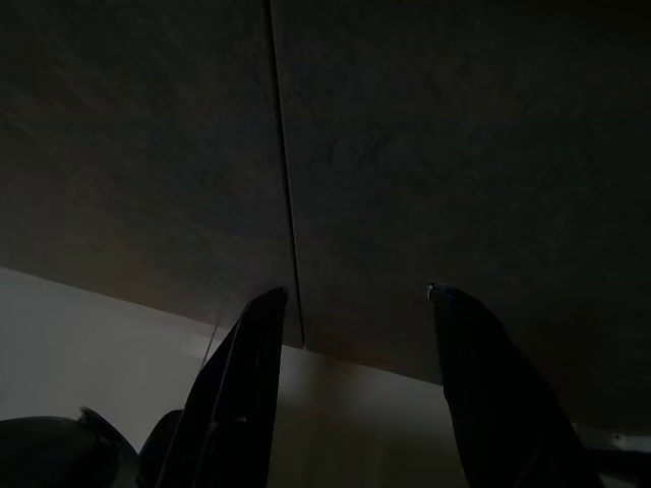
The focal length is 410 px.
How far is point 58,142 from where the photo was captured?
10.28 inches

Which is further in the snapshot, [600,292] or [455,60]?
[600,292]

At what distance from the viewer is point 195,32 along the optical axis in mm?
154

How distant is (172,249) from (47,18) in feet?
0.796

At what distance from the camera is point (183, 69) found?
0.174 meters

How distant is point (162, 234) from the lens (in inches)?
14.09

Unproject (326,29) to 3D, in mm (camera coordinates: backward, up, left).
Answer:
(-138, 69, -1)

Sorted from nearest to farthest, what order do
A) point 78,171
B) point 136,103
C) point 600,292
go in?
point 136,103
point 600,292
point 78,171

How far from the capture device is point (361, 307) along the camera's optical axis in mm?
391

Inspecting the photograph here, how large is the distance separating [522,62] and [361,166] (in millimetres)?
85

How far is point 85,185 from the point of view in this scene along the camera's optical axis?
308 millimetres

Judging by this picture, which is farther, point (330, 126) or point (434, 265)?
point (434, 265)

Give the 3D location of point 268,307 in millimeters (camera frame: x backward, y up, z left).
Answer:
(-98, -17, 13)

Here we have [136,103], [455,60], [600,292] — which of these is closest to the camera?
[455,60]

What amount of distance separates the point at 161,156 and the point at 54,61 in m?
0.068

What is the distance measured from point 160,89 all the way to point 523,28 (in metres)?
0.151

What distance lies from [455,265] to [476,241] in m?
0.036

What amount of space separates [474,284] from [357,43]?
193 millimetres

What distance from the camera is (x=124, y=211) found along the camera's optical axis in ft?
1.096

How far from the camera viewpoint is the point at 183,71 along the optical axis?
175 mm

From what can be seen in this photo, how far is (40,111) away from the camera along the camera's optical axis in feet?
0.764

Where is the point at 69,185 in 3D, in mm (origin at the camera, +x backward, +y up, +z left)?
(-317, 39, 195)

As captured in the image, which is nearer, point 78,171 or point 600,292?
point 600,292
